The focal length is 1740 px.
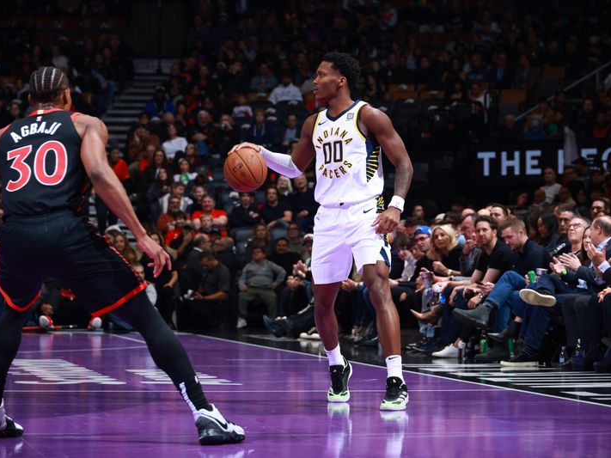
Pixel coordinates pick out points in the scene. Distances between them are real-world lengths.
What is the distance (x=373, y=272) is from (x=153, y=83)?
28760 millimetres

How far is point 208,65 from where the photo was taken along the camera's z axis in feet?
117

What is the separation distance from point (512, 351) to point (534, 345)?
2.26 ft

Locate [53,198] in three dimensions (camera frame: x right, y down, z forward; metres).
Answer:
(-1.09, -0.13, 7.56)

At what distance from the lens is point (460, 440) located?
7.63 m

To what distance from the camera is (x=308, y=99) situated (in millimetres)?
32237

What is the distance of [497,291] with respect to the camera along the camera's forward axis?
1462cm

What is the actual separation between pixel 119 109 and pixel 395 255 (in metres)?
17.5

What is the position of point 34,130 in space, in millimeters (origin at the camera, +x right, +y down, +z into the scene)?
(-1202, -439, 7744)

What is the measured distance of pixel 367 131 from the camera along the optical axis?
990cm

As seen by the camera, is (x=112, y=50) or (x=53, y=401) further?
(x=112, y=50)

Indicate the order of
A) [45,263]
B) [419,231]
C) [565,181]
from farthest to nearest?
1. [565,181]
2. [419,231]
3. [45,263]

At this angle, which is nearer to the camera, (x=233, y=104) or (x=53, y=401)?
(x=53, y=401)

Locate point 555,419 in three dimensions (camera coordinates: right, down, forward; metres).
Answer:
(1.25, 0.95, 8.72)

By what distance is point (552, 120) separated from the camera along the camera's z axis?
1094 inches

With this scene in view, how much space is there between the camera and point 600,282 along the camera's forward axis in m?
13.5

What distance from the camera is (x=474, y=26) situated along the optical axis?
36.6m

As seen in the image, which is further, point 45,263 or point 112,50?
point 112,50

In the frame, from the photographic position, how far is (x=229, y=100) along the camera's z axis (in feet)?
109

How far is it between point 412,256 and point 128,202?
36.9ft

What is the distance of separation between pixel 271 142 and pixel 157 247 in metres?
21.3

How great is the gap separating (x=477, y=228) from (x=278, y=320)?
16.8 feet

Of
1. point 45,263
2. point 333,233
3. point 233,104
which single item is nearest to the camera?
point 45,263
